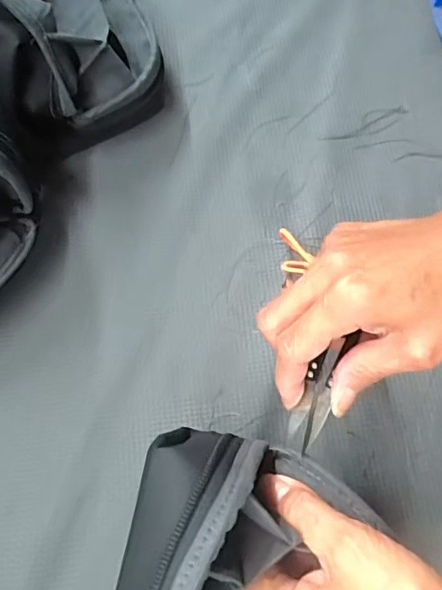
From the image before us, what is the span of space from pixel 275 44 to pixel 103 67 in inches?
6.67

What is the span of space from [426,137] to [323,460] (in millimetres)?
266

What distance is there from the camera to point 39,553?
1.067 feet

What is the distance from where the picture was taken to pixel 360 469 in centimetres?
34.6

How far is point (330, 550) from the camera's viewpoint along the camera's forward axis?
0.219 metres

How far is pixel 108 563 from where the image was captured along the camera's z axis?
32.5cm

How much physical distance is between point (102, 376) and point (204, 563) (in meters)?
0.177

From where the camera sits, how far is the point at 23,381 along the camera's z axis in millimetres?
353

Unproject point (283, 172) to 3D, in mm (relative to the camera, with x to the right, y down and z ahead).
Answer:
(49, -97, 412)

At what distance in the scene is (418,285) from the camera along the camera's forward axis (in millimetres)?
227

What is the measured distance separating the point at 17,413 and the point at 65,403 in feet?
0.105

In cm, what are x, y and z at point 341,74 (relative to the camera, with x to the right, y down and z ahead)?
(10.3, -18.9, 44.3)

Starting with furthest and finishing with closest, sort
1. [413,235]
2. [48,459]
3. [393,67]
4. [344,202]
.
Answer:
1. [393,67]
2. [344,202]
3. [48,459]
4. [413,235]

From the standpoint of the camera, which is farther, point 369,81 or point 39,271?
point 369,81

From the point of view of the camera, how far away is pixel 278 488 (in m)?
0.256

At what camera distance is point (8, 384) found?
352 millimetres

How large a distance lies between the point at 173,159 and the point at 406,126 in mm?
193

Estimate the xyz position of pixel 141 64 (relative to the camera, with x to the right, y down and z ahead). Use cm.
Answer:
(-6.4, -18.4, 41.0)

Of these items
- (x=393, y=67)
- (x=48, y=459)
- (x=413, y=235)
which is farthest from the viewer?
(x=393, y=67)

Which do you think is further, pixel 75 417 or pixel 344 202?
pixel 344 202

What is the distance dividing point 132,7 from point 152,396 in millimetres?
307

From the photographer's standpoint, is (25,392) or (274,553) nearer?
(274,553)

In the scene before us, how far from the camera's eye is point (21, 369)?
35.4cm
